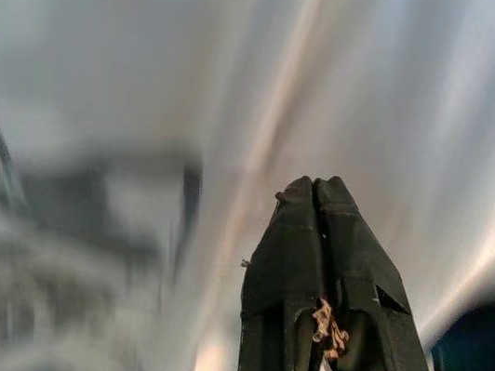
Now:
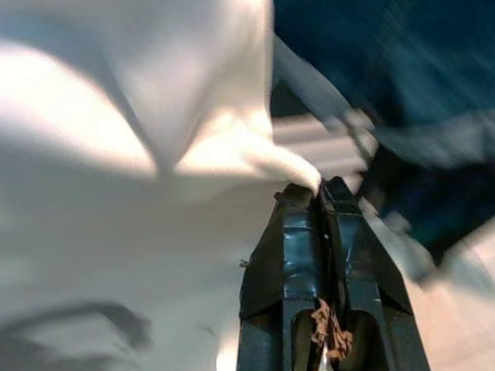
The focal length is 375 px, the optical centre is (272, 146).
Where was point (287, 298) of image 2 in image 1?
on the gripper
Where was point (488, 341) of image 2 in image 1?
out of view
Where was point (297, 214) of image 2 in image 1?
on the gripper
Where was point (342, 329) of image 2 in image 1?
on the gripper
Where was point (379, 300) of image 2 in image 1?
on the gripper
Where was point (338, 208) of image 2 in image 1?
on the gripper
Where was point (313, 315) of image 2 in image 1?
on the gripper
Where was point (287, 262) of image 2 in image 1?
moved
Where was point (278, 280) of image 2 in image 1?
on the gripper
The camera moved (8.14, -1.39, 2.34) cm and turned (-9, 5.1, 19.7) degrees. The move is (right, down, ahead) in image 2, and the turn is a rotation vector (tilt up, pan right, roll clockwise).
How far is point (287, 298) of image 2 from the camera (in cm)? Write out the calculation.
Same point in image 1: it moves with the camera, so can't triangulate
Estimated depth ≈ 7.0 cm
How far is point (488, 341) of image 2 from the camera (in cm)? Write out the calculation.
Same point in image 1: out of view, so can't triangulate
Estimated depth ≈ 89.8 cm
